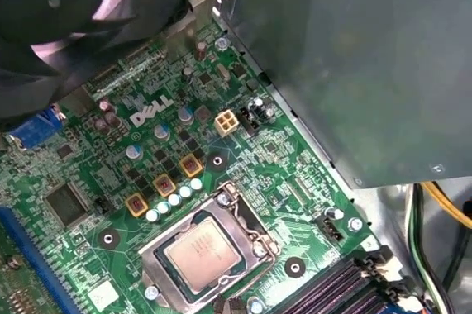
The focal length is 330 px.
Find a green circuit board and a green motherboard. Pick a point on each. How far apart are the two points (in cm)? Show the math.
Green circuit board: pixel (282, 179), depth ≈ 19.2 cm
Green motherboard: pixel (120, 168), depth ≈ 18.7 cm
Gap across the image ≈ 9.4 cm
Depth gap = 19.2 − 18.7 = 0.5 cm
Distance = √(gap across the image² + depth gap²) = √(9.4² + 0.5²) = 9.4 cm
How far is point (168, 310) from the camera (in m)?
0.181
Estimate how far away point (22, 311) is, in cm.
13.8
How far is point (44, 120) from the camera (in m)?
0.170
